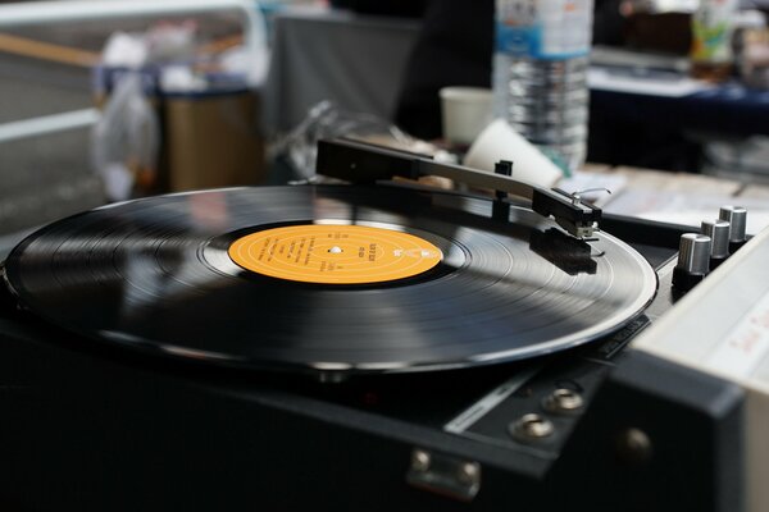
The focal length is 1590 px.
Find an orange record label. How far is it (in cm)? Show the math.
Position in the image: (333, 255)
Edges: (231, 252), (441, 257)
Apparent span = √((441 − 231)² + (257 − 252)²) = 210 px
True span ≈ 11.0 cm
Distance = focal length × true span ÷ apparent span = 1590 × 11.0 ÷ 210 = 83.3 cm
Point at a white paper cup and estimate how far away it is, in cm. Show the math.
Position in the image: (514, 152)
Edges: (476, 140), (562, 176)
Apparent span = √((562 − 476)² + (176 − 140)²) = 93 px
True span ≈ 6.3 cm
Distance = focal length × true span ÷ apparent span = 1590 × 6.3 ÷ 93 = 107.7 cm
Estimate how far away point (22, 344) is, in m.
0.743
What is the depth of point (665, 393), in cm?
63.8
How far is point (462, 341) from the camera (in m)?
0.727
